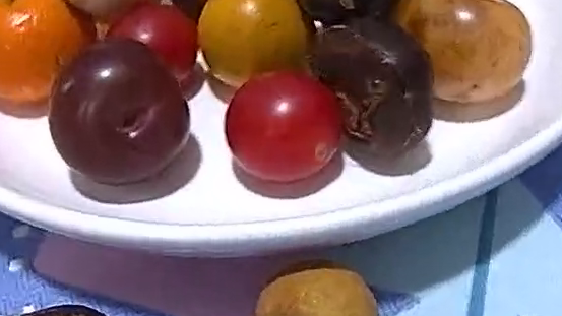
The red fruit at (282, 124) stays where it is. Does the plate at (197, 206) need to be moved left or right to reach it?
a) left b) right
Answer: b) right
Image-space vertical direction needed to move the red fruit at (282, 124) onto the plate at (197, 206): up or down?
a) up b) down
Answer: b) down
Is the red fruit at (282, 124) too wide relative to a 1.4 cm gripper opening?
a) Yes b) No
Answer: a) Yes
